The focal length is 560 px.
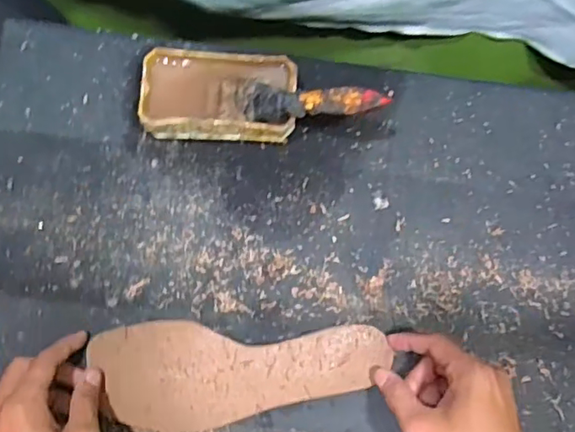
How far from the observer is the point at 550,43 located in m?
0.769

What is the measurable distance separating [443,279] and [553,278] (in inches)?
4.17

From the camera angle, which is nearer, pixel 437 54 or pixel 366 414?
pixel 366 414

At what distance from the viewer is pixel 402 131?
19.46 inches

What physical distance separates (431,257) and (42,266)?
1.133 feet

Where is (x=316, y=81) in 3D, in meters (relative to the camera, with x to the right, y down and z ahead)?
(0.027, -0.123, 0.508)

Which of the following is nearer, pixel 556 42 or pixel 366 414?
pixel 366 414

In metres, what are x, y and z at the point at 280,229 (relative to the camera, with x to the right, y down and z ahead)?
(-0.006, 0.012, 0.500)

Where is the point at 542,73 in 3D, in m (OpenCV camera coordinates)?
(0.412, -0.229, 0.896)

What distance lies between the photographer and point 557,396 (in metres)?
0.467

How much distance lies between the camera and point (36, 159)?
1.608ft

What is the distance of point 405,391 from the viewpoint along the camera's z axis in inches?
16.45

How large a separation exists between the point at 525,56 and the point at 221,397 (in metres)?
0.725

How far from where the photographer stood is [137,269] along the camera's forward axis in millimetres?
490

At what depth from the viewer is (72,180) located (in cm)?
49.4

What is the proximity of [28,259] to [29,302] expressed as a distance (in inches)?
1.68

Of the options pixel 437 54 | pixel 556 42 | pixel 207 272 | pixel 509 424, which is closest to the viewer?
pixel 509 424

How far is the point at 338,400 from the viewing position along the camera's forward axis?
1.504ft

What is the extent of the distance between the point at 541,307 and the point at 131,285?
36.9 centimetres

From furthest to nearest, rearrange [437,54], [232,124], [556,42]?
[437,54], [556,42], [232,124]

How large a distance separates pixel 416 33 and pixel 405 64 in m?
0.116

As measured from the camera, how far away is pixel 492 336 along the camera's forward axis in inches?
19.09

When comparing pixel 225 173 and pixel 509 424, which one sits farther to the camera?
pixel 225 173
